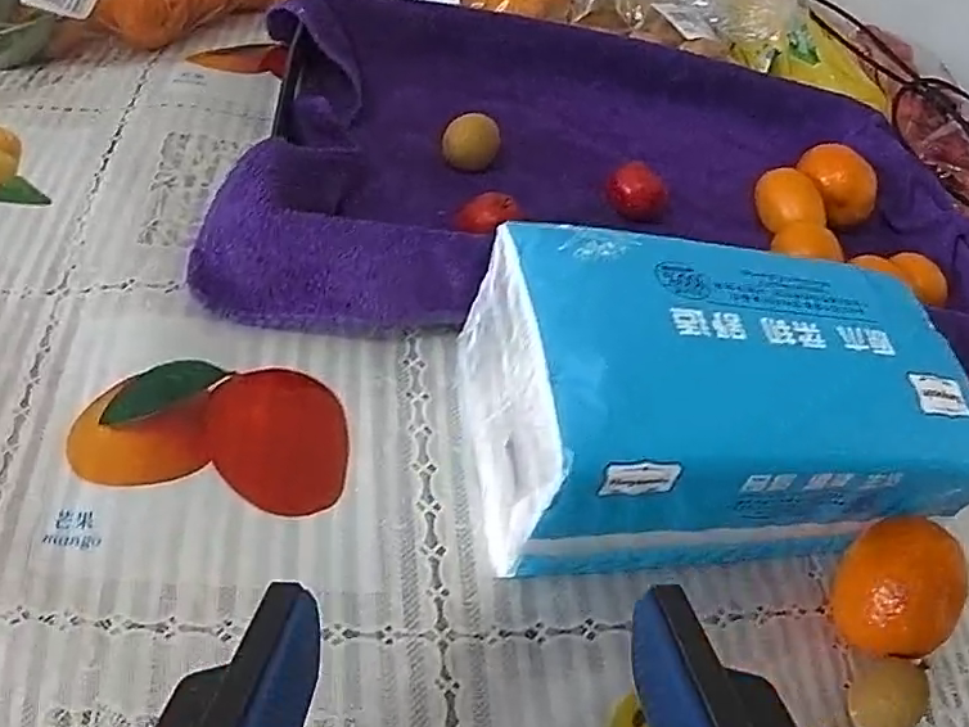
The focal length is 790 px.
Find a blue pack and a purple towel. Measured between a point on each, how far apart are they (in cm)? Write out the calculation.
Blue pack: pixel (663, 400), depth: about 18.2 cm
Purple towel: pixel (328, 226), depth: about 23.1 cm
Offset across the image: about 10.2 cm
Depth offset = 23.1 - 18.2 = 4.9 cm
Distance = sqrt(offset across the image^2 + depth offset^2) = sqrt(10.2^2 + 4.9^2) = 11.3 cm
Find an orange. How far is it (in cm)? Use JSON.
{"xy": [898, 586], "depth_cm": 19.4}
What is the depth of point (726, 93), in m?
0.415
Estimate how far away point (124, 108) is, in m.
0.315
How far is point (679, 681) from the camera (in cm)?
9.1
